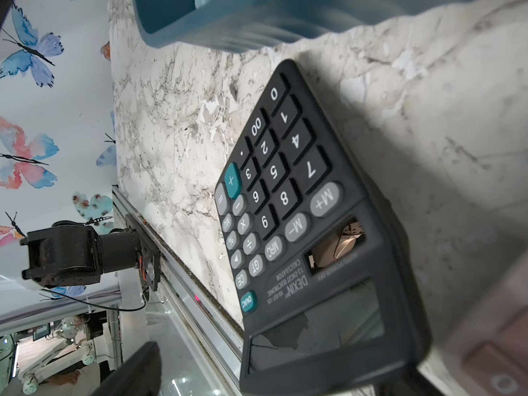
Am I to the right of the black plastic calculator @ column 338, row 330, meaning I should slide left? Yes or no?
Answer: no
